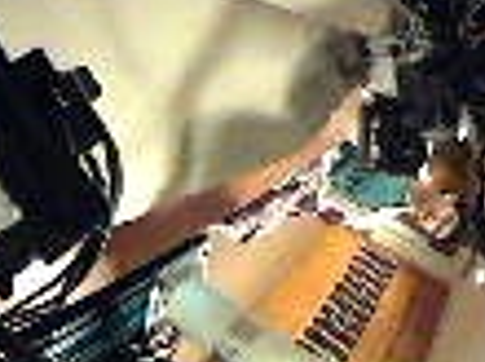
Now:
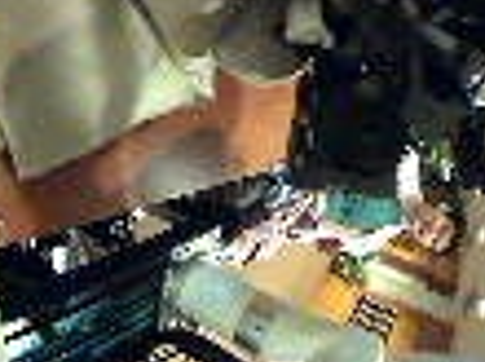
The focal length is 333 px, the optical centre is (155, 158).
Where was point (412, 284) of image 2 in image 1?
[414, 239]
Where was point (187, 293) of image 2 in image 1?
[173, 306]
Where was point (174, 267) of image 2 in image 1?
[161, 284]
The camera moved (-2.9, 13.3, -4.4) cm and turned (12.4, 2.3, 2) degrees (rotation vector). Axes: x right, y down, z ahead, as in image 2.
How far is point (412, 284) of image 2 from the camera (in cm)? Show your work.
Match in image 1: (414, 239)
Lens distortion: too large to triangulate
Depth ~ 510.1 cm
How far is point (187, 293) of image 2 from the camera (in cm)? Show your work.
Match in image 1: (173, 306)
Lens distortion: too large to triangulate
Depth ~ 50.6 cm
